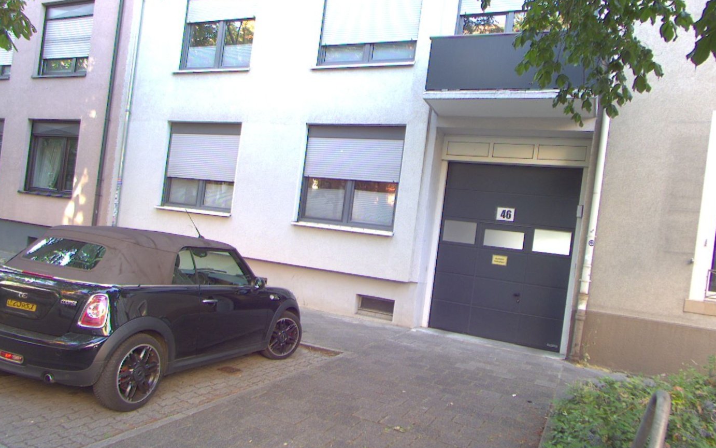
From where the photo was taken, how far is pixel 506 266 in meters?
9.00

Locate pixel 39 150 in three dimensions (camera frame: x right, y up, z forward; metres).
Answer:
(-8.88, 1.96, 14.53)

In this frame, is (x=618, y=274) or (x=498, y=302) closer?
(x=618, y=274)

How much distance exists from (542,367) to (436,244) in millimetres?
3055

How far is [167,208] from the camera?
11.6 metres

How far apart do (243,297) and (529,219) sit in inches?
216

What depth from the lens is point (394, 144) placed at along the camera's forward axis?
9.50 meters

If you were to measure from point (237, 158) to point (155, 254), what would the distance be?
21.5 ft

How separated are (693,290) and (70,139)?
46.4 feet

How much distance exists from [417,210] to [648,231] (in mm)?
3622

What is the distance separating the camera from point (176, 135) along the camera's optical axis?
1188cm

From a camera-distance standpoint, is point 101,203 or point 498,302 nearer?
point 498,302

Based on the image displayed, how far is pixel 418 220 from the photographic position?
30.0 ft

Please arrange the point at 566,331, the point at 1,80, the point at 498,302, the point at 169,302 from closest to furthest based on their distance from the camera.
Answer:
the point at 169,302 → the point at 566,331 → the point at 498,302 → the point at 1,80

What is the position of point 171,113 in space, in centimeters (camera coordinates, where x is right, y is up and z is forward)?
(-421, 240, 1182)

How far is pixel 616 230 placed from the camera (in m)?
7.76

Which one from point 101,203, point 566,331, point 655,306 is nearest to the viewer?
point 655,306

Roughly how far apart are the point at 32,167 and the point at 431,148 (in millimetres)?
11341

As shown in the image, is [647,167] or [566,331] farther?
[566,331]

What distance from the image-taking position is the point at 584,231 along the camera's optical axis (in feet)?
26.1

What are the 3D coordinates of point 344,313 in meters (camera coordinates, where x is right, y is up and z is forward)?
(-0.24, -1.65, 9.65)

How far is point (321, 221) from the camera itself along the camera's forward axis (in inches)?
395

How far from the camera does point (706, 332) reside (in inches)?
278
